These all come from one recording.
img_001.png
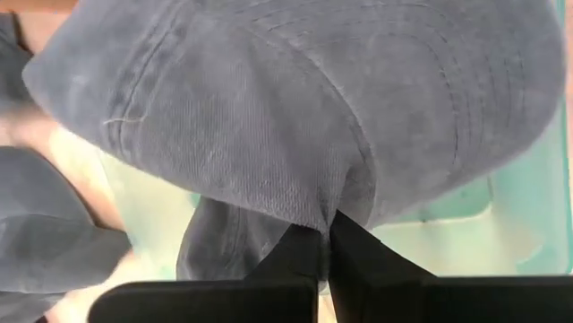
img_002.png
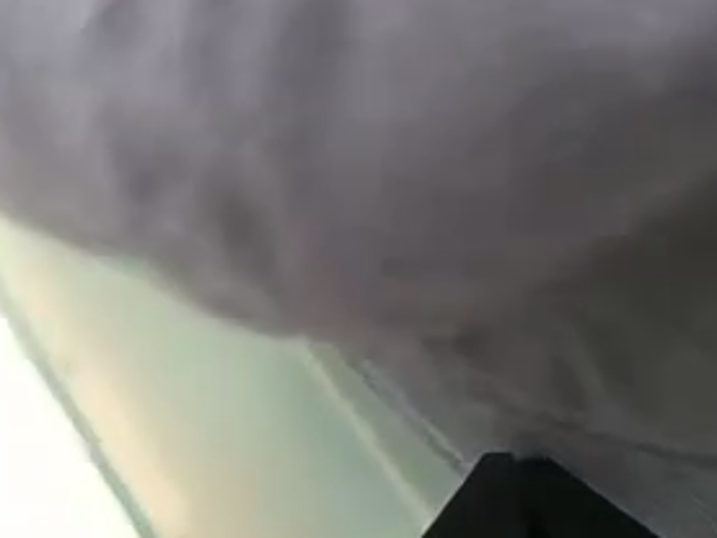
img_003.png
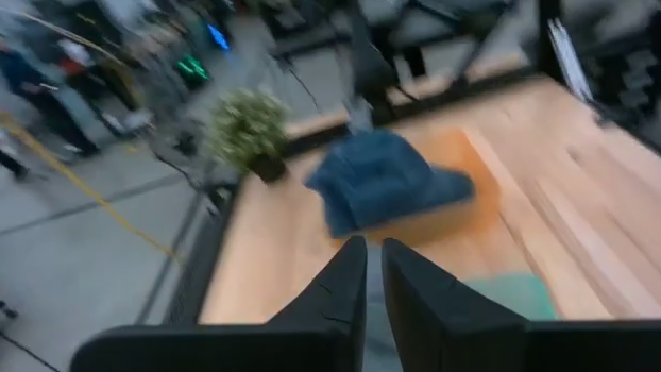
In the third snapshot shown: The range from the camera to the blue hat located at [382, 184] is 466 millimeters.
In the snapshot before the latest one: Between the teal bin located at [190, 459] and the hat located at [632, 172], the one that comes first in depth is the hat.
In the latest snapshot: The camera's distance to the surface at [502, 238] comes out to 463 millimeters.
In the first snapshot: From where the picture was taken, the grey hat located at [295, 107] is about 96 millimeters away.
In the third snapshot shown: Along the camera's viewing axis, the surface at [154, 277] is 2102 millimeters out.
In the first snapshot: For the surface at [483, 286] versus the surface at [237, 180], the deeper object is the surface at [237, 180].
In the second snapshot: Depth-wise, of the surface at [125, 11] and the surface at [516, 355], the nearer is the surface at [516, 355].
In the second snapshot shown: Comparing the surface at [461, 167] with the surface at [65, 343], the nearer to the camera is the surface at [461, 167].
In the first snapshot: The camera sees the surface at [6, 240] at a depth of 252 millimeters.
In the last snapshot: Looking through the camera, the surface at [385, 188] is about 460 millimeters away.
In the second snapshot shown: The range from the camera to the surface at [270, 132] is 146 millimeters.
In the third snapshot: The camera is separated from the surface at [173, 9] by 4875 millimeters.
